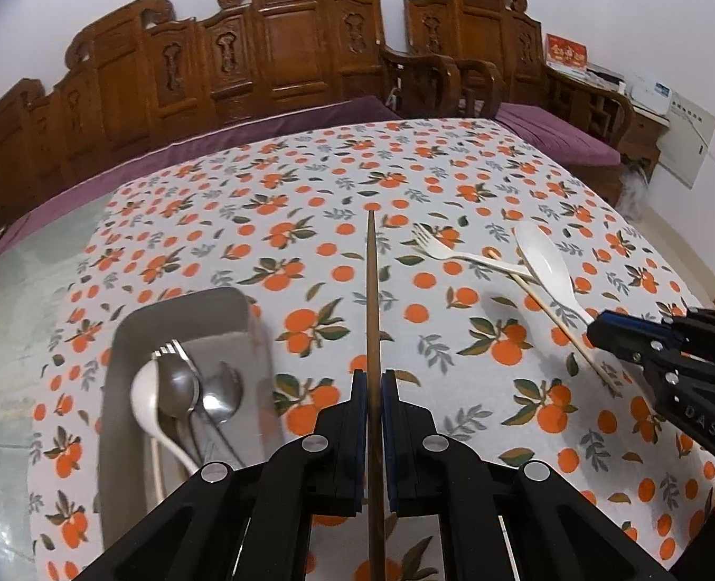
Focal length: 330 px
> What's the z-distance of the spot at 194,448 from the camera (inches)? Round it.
Around 8 inches
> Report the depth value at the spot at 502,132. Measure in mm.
Around 594 millimeters
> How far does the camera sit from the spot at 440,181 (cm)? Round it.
Around 43 centimeters
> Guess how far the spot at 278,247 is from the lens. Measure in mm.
Around 343 millimeters
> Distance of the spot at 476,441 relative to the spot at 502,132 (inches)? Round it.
Around 25 inches
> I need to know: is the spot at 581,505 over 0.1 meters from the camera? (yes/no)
No
